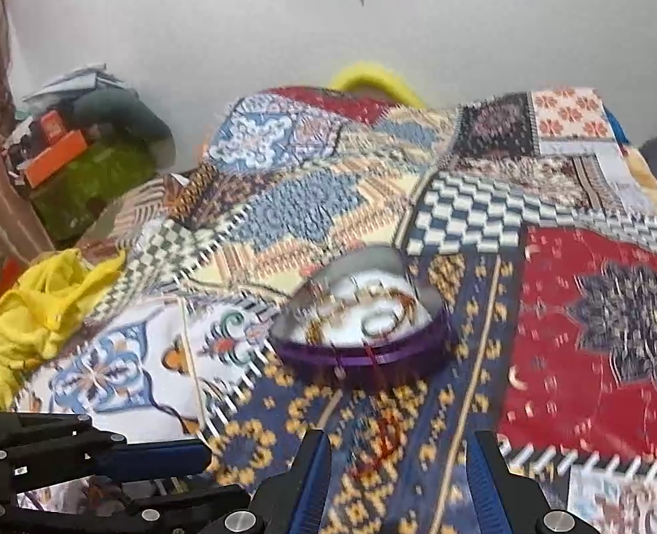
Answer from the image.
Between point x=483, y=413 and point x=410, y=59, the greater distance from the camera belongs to point x=410, y=59.
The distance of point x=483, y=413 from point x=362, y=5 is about 1392 mm.
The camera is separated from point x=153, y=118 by 1608 mm.
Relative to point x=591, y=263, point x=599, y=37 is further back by 738 mm.
